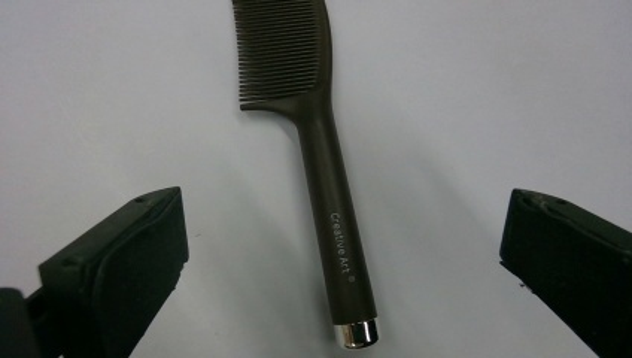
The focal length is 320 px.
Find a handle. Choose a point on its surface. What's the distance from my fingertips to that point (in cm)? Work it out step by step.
Where the fingertips would meet: pixel (340, 203), depth ≈ 11.2 cm
Handle: pixel (352, 305), depth ≈ 12.4 cm
Forward = object depth - fingertip depth = 12.4 - 11.2 = 1.2 cm
Right of the fingertips ≈ 0.5 cm
Down from the fingertips ≈ 4.0 cm
Distance = sqrt(forward^2 + right^2 + down^2) = sqrt(1.2^2 + 0.5^2 + 4.0^2) = 4.2 cm
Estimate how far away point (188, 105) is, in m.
0.161
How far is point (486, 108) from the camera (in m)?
0.185
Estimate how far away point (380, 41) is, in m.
0.187
